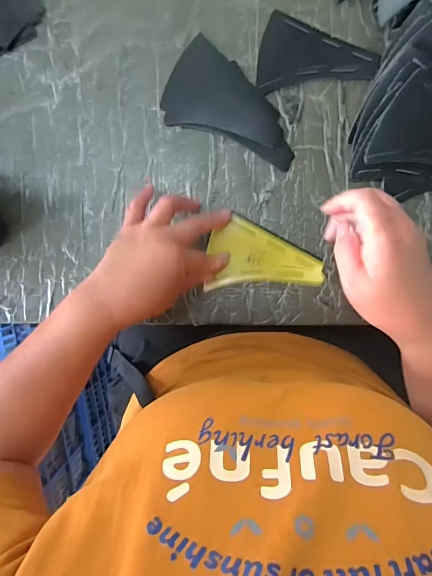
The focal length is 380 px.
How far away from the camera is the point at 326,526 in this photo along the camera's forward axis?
214 millimetres

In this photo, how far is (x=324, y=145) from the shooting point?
0.40m

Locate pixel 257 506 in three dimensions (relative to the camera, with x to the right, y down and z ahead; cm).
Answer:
(2.5, 13.0, 22.4)

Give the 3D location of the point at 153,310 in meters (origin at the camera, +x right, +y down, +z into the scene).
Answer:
(-0.058, 0.020, 0.351)

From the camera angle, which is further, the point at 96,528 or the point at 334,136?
the point at 334,136

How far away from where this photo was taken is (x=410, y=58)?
1.145 ft

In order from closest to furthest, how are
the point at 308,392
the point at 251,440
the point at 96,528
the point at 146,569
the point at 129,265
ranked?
the point at 146,569
the point at 96,528
the point at 251,440
the point at 308,392
the point at 129,265

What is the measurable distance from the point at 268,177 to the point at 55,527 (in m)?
0.35

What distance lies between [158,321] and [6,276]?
0.18 meters

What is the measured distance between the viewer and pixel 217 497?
230 mm

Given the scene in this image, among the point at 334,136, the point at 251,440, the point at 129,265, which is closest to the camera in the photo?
the point at 251,440

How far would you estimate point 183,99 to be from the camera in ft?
1.33

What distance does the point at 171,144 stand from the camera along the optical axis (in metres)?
0.41

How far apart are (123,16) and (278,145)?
0.22 metres

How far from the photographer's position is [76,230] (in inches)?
16.60

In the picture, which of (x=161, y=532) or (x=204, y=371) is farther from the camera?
(x=204, y=371)

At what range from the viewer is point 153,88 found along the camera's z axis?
0.41 m

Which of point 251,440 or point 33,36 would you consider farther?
point 33,36

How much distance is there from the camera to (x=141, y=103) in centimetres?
41.0

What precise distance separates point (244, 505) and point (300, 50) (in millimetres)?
415

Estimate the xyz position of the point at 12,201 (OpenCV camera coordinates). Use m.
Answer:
(-0.230, -0.098, 0.426)

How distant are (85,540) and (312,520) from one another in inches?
5.23

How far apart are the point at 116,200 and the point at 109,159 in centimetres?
4.5
